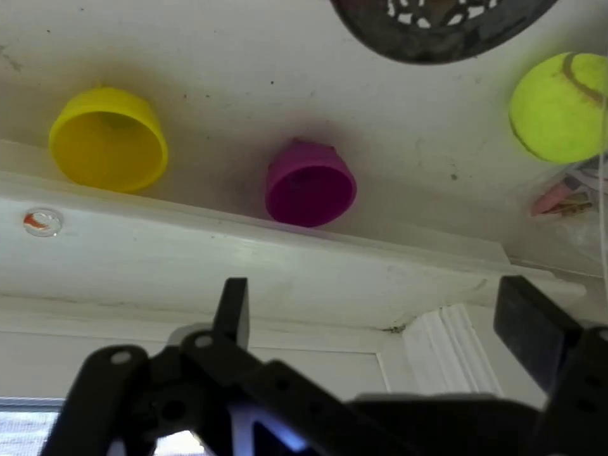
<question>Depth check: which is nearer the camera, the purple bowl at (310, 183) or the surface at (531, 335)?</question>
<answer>The surface at (531, 335).</answer>
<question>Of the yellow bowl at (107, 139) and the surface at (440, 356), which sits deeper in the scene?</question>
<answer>The surface at (440, 356).</answer>
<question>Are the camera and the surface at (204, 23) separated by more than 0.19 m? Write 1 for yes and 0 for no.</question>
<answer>1</answer>
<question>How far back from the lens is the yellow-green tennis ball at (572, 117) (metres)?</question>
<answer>0.257 m.</answer>
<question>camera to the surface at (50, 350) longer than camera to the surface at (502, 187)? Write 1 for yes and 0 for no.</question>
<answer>0</answer>
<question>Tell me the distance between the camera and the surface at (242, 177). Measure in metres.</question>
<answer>0.320 m.</answer>
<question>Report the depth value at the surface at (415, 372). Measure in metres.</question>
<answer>0.360 m.</answer>
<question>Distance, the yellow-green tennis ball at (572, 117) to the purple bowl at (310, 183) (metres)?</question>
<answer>0.158 m.</answer>
